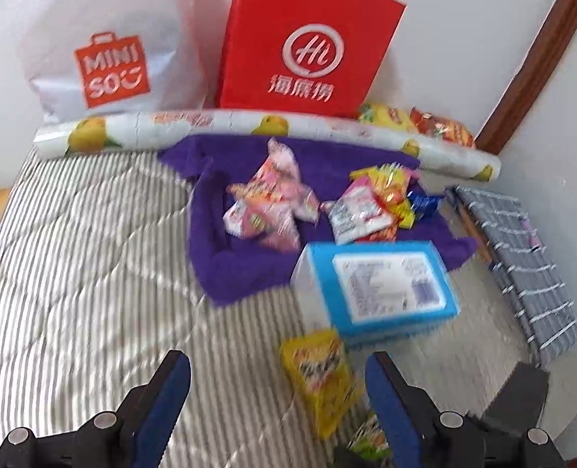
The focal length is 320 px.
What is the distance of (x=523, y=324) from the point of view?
1.217ft

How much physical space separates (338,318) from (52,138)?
0.407 meters

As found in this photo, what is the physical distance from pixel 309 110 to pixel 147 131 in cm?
24.7

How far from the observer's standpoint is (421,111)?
0.668 metres

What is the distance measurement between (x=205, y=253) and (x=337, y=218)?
16.9 centimetres

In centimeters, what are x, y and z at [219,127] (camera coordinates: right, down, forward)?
(-8.9, -14.3, 40.4)

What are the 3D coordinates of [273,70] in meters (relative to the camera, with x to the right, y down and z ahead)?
(-0.019, -0.236, 0.417)

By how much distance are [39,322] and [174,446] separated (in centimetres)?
17.0

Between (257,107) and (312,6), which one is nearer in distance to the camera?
(312,6)

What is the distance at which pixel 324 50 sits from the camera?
402mm

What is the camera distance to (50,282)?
0.252m

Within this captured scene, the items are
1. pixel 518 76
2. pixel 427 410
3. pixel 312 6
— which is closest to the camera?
pixel 427 410

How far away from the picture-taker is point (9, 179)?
50.2cm

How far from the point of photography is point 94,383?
0.683 ft

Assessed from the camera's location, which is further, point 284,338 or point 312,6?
point 312,6

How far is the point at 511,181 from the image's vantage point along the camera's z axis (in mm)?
700

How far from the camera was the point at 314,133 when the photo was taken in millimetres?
454

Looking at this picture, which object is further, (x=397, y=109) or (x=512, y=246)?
(x=397, y=109)

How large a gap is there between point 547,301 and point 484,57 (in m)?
0.539

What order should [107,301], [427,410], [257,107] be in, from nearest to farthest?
1. [427,410]
2. [107,301]
3. [257,107]

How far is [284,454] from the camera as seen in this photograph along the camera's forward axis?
214mm

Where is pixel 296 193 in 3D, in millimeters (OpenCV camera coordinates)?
(9, -47, 365)

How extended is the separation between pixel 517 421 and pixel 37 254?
1.399 feet
